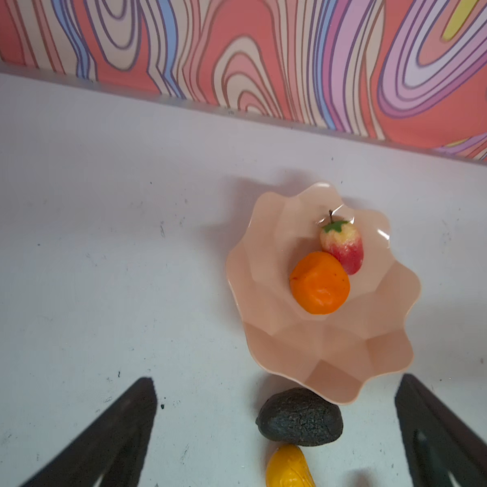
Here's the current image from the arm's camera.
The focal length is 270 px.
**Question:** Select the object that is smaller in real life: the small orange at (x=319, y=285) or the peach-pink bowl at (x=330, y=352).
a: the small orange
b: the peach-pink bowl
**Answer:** a

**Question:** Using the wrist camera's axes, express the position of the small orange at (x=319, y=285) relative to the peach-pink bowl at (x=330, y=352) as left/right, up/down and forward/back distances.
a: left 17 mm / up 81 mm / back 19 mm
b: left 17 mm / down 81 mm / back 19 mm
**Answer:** a

